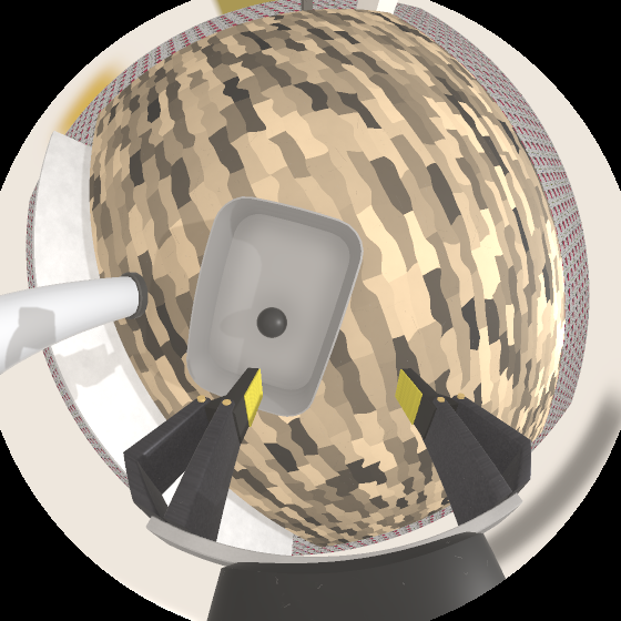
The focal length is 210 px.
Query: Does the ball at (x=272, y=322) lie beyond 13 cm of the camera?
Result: yes
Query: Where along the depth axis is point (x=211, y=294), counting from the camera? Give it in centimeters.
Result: Close to 27.3 cm.
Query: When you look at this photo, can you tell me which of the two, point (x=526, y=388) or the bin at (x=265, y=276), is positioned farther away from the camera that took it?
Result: Point (x=526, y=388) is further.
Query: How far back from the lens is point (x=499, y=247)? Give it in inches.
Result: 11.2 in, roughly.
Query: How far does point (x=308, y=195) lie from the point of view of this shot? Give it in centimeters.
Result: Close to 27.6 cm.
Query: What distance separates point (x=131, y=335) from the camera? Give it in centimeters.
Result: 31.4 cm from the camera.
